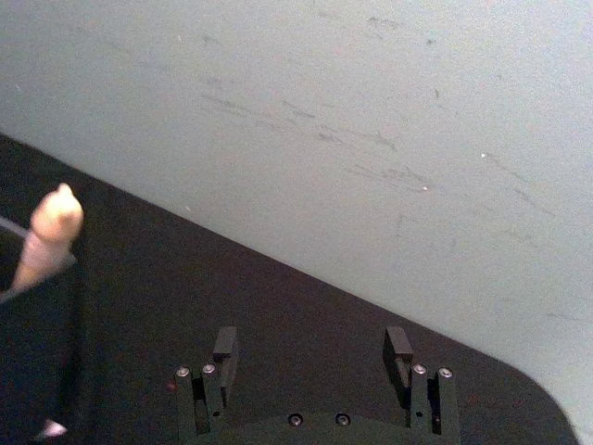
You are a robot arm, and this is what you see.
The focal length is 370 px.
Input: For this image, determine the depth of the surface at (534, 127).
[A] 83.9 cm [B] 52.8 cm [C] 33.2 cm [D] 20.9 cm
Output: [C]
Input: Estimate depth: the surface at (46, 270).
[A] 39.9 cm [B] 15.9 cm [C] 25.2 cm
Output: [B]
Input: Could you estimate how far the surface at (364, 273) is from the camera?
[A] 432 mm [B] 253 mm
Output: [A]
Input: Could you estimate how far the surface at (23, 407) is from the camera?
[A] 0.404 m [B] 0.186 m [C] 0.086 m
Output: [B]
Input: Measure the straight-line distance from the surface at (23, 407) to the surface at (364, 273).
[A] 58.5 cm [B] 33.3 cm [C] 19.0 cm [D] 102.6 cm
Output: [B]
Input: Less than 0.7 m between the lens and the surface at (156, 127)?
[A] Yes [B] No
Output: [A]
